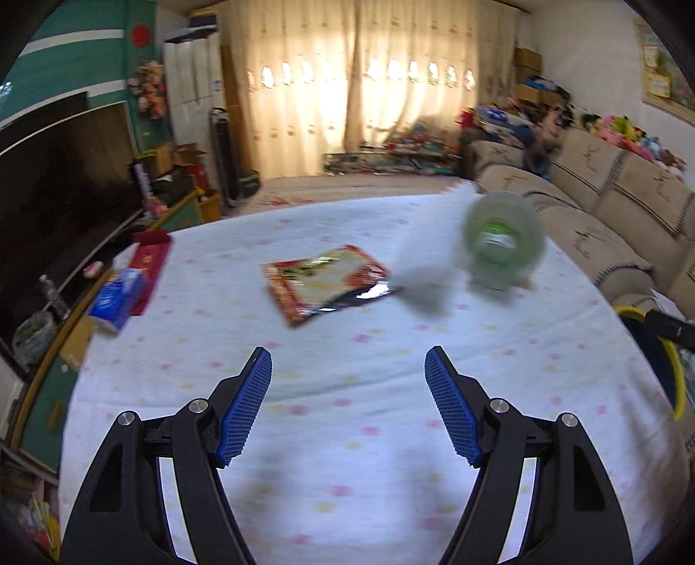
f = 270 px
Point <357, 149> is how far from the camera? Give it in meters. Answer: 2.41 m
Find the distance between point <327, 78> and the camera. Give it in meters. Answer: 1.98 m
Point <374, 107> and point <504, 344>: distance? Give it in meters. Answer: 2.69 m
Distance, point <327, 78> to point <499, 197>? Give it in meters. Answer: 2.61 m
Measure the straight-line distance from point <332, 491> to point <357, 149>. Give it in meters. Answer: 2.73 m
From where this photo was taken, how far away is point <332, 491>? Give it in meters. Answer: 0.12 m
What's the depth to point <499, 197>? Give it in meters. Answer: 0.22 m
